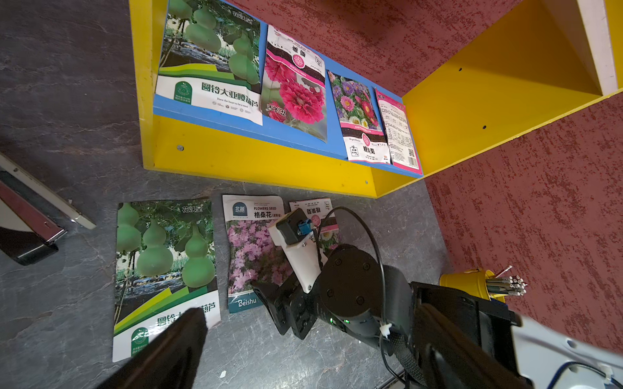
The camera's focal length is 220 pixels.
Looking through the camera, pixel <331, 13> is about five hundred two millimetres away.
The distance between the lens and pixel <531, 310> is five hundred ninety-five millimetres.
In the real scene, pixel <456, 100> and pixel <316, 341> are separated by five hundred three millimetres, point to point.
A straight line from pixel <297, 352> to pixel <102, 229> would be three hundred twenty millimetres long.
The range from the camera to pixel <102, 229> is two hundred seventy-three millimetres.
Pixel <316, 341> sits three hundred seventy-seven millimetres from the camera.
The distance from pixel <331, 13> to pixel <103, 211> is five hundred sixty-one millimetres.
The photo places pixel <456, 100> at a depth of four hundred thirty-seven millimetres.
